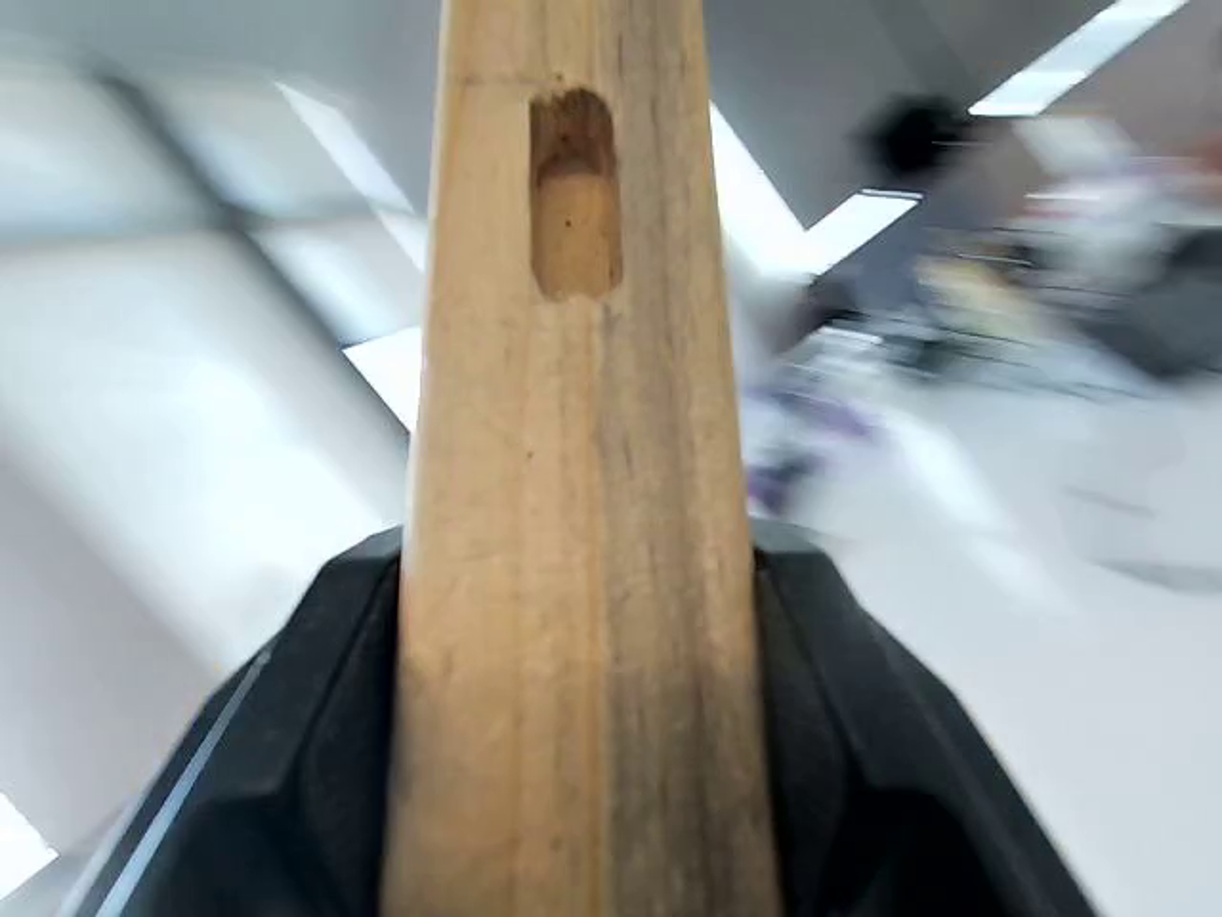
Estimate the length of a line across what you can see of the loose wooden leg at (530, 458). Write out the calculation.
Real size ≈ 4.2 cm
Edges: (413, 458), (739, 458)
Size in the image = 739 − 413 = 326 px
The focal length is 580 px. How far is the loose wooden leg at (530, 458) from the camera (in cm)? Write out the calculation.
Depth = focal length × real size ÷ size in the image = 580 × 4.2 ÷ 326 = 7.5 cm
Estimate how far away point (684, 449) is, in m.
0.074
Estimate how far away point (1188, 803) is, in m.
0.276
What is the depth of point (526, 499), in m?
0.072
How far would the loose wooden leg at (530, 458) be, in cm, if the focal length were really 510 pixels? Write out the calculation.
Depth = focal length × real size ÷ size in the image = 510 × 4.2 ÷ 326 = 6.6 cm
